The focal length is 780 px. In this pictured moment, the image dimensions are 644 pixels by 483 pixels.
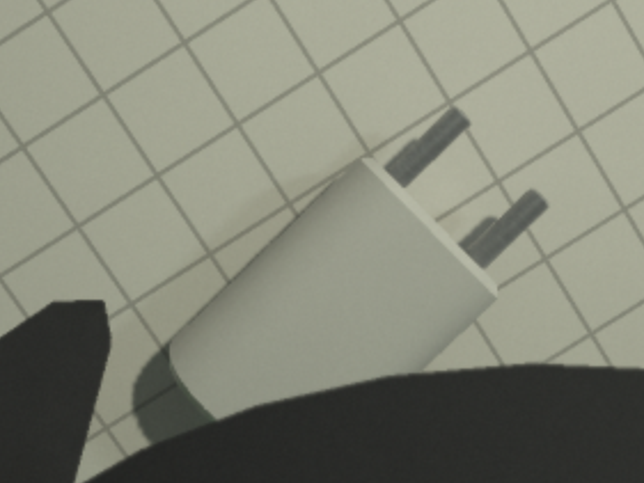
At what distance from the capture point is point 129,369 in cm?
14.4

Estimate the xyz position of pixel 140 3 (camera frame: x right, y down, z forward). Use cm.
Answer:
(-3.1, -4.1, 13.0)

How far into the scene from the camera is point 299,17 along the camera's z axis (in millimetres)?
132

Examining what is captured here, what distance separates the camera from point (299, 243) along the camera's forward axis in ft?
0.401

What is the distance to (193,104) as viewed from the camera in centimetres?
13.4

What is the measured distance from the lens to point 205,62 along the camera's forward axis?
13.3 centimetres

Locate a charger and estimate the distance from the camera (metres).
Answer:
(347, 291), 0.120 metres

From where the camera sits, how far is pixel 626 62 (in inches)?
5.34

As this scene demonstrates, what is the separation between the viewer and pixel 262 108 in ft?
0.442

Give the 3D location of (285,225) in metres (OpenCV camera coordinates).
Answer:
(-0.007, -0.003, 0.139)

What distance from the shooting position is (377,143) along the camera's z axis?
13.7cm
